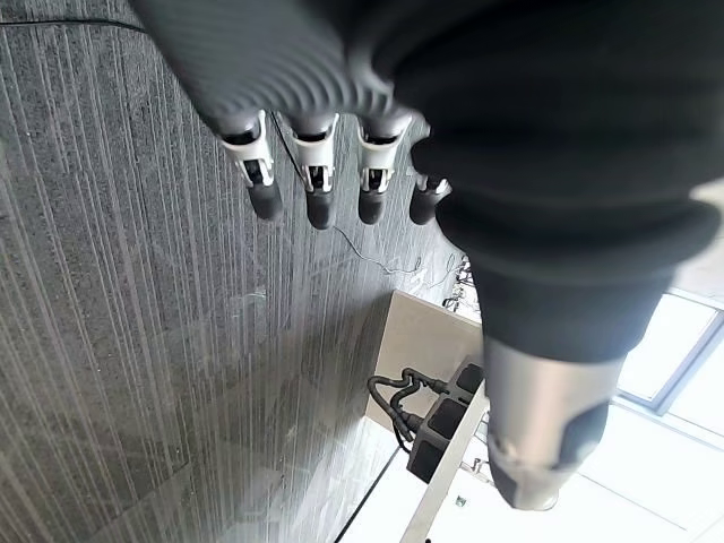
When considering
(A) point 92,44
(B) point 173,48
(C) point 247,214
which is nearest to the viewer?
(B) point 173,48

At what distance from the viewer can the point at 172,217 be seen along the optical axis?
751mm

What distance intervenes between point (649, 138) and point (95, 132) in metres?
0.785

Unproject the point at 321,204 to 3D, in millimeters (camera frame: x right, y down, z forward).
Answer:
(-24, -45, 179)

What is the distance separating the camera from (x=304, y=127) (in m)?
0.130

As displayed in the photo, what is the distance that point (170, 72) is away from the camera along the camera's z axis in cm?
65.2

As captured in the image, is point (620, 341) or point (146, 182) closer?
point (620, 341)

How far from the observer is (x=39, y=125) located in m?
0.534

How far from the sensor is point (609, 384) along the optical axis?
0.197 feet

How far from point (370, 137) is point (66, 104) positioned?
2.249 feet

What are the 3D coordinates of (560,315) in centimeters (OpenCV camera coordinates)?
(2.9, 0.4, 5.4)

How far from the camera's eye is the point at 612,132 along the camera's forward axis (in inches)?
1.59

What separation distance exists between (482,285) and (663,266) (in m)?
0.025

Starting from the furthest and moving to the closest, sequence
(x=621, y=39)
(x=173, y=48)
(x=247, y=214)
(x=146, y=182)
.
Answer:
(x=247, y=214), (x=146, y=182), (x=173, y=48), (x=621, y=39)

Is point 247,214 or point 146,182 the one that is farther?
point 247,214

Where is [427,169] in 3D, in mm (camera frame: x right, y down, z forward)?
(10, -22, 62)

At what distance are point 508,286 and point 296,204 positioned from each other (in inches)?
41.54

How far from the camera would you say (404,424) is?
60.28 inches

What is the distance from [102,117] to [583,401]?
2.581 feet

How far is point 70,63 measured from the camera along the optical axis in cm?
53.3

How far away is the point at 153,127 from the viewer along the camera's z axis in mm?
662

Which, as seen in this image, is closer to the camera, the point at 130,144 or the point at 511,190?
the point at 511,190

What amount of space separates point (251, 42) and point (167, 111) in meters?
0.769
